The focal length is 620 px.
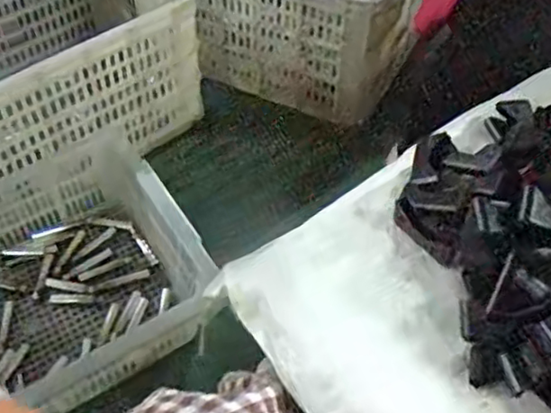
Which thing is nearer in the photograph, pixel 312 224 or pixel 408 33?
pixel 312 224

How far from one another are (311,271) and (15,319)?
2.001ft

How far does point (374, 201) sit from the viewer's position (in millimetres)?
555

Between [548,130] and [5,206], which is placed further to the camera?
[5,206]

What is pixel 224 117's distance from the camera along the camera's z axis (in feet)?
3.949

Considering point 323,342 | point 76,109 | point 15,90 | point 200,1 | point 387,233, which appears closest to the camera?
point 323,342

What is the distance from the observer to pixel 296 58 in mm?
1186

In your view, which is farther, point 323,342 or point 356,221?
point 356,221

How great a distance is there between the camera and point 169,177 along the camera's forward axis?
119.7cm

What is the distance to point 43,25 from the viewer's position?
120.0 centimetres

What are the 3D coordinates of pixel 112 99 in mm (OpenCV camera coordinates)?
(-276, -181, 1018)

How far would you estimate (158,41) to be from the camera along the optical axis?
3.356ft

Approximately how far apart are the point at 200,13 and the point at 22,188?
0.473 meters

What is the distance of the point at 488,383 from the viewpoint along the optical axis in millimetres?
447

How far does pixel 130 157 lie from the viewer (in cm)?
105.7

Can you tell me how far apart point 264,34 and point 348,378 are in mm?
847

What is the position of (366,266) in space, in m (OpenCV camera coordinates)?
(0.071, 0.046, 0.513)

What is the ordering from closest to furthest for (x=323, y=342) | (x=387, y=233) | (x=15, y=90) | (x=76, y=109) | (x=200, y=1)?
(x=323, y=342)
(x=387, y=233)
(x=15, y=90)
(x=76, y=109)
(x=200, y=1)

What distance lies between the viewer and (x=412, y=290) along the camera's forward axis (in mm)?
496

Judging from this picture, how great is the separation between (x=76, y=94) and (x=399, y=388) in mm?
714

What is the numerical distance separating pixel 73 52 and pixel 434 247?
64.3 centimetres

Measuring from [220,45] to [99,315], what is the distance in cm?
58.4

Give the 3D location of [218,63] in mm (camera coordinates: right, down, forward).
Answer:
(-118, -296, 1257)
